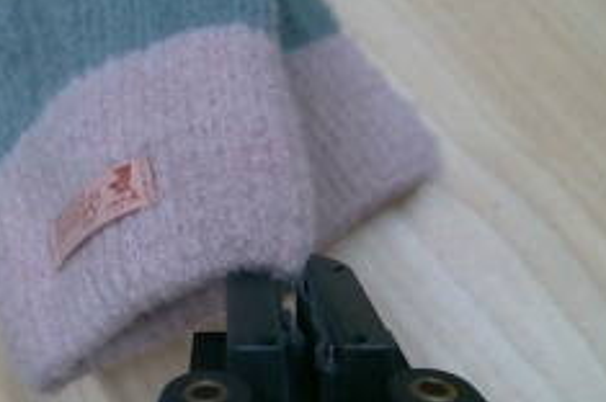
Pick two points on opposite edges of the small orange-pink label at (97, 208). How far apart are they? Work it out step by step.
Actual span ≈ 3.0 cm
Opposite edges: (52, 240), (151, 170)
Span in pixels = √((151 − 52)² + (240 − 170)²) = 121 px
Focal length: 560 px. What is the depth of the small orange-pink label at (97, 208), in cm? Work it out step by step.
Distance from the camera = focal length × actual span / span in pixels = 560 × 3.0 / 121 = 13.9 cm
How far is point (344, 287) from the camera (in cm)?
9.1
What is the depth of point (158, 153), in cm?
12.7
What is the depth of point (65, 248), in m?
0.131
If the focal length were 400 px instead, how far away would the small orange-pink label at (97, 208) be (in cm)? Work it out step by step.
Distance from the camera = focal length × actual span / span in pixels = 400 × 3.0 / 121 = 9.9 cm
